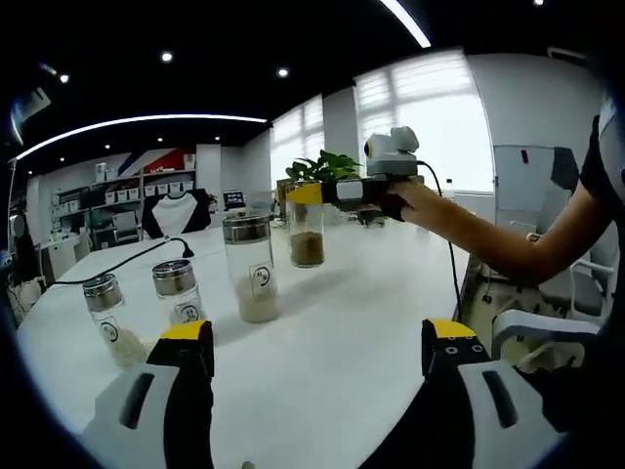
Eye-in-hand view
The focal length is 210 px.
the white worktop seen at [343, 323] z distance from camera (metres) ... 0.217
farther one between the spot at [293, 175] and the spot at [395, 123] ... spot at [395, 123]
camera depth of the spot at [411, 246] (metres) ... 0.519
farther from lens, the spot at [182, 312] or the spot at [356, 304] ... spot at [356, 304]
